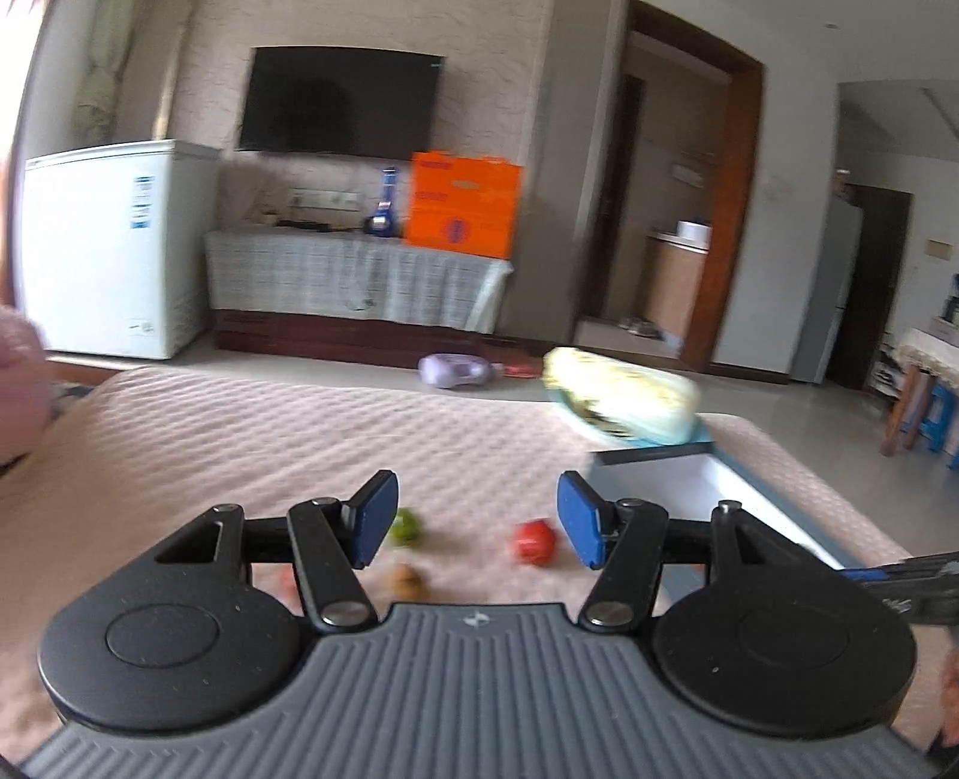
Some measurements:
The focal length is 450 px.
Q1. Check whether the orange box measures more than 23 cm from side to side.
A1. yes

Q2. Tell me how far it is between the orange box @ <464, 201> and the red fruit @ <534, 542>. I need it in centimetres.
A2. roughly 155.6 cm

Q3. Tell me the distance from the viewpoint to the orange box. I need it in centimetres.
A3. roughly 163.8 cm

